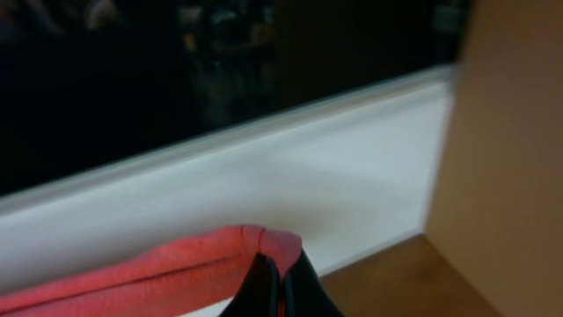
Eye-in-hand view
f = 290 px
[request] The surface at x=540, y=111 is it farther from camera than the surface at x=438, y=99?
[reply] no
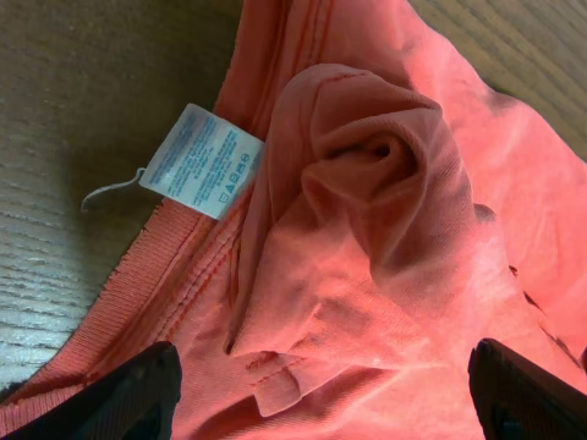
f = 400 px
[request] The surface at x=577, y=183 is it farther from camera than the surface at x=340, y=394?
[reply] yes
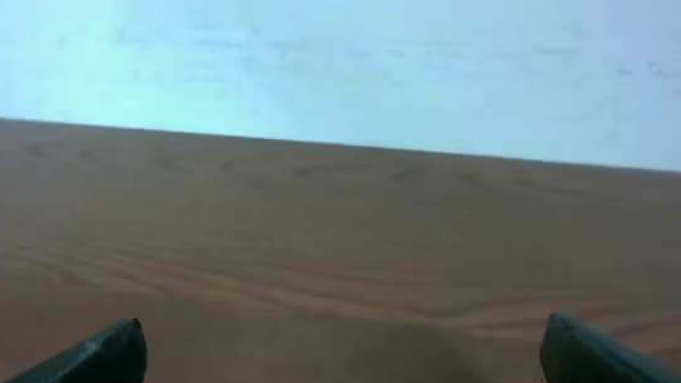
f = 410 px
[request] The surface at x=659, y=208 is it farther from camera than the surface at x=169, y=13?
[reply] no
